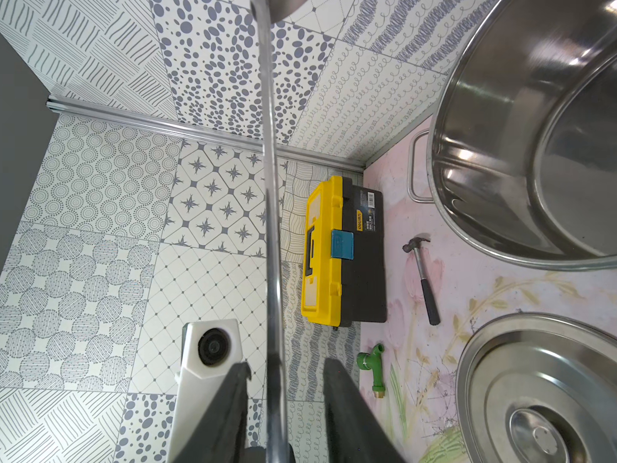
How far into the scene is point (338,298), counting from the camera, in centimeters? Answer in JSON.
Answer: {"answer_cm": 62.1}
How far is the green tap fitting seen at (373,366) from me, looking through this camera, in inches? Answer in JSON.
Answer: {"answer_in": 25.9}
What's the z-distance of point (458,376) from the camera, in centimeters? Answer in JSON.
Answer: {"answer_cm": 46.5}
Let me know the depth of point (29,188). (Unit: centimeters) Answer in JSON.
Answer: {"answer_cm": 60.2}
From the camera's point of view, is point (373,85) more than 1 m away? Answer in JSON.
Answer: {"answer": false}
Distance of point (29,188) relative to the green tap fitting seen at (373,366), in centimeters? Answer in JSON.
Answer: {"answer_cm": 97.6}
